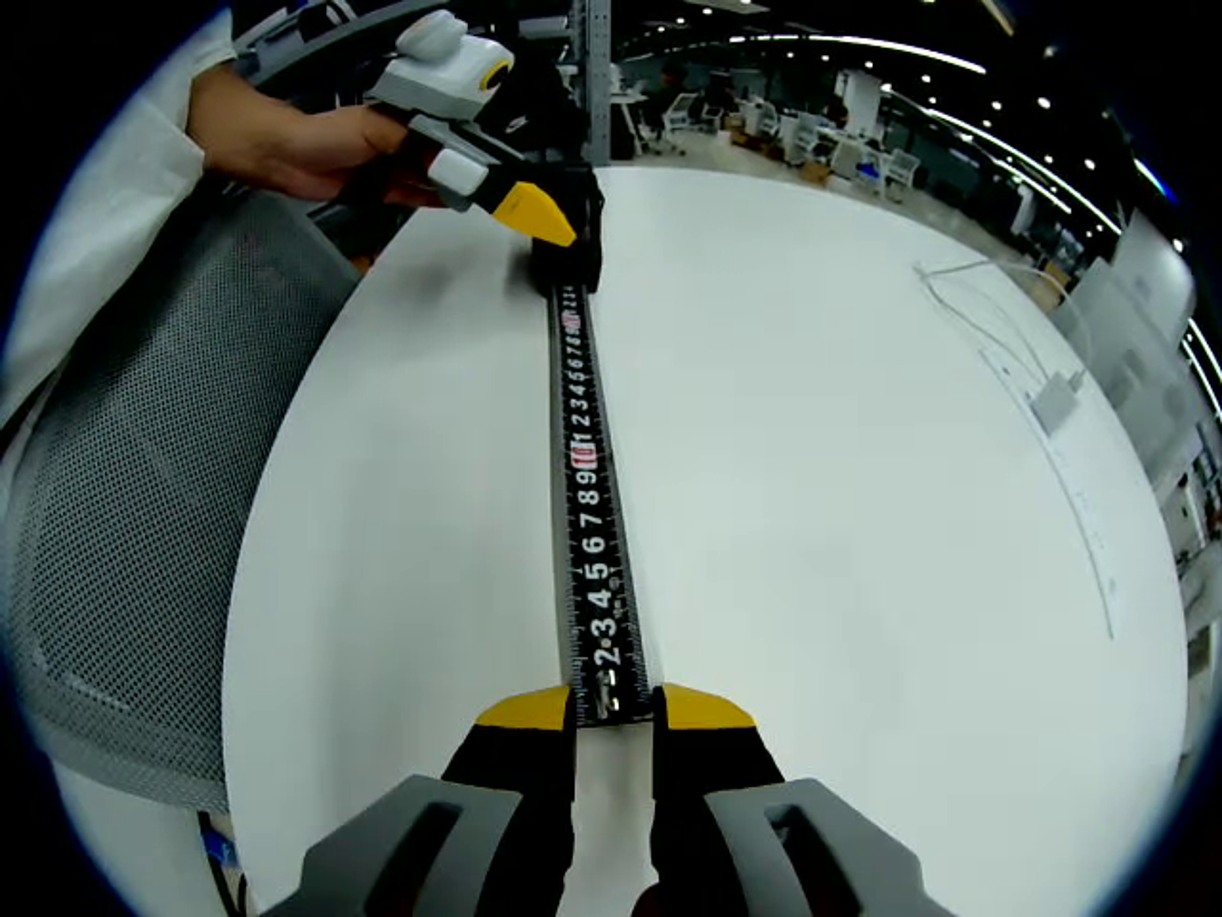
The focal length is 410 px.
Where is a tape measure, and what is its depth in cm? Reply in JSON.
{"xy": [608, 679], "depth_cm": 10.9}
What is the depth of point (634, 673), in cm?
11.0
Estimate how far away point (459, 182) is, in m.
0.169
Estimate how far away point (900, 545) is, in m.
0.153
